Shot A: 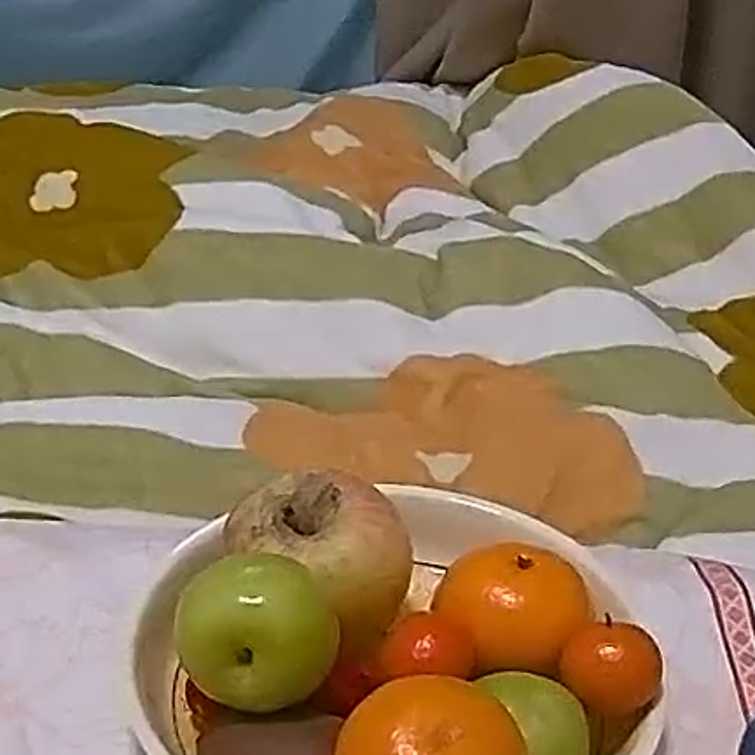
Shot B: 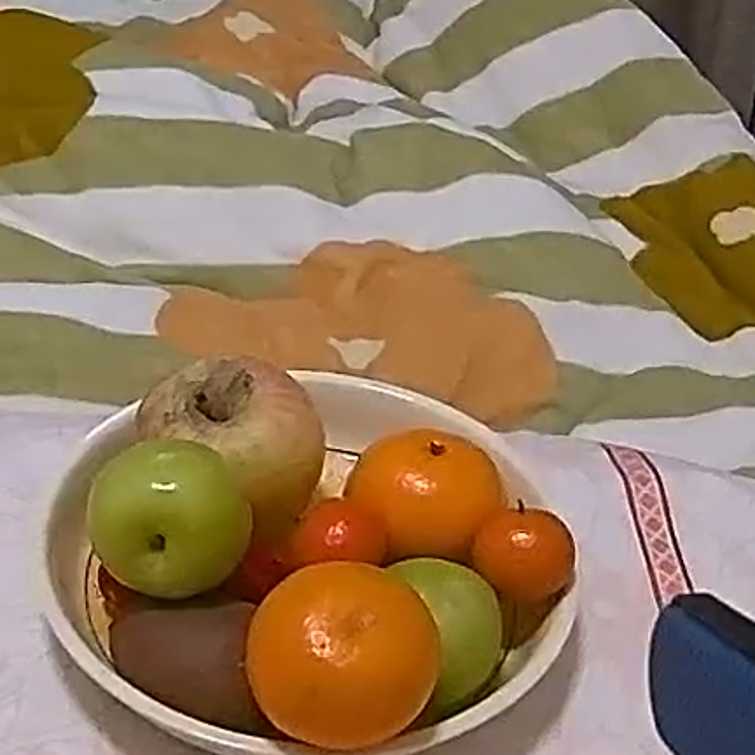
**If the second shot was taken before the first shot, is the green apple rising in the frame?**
no

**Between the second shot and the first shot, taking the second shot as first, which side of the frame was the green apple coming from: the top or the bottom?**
the top

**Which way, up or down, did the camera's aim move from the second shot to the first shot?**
up

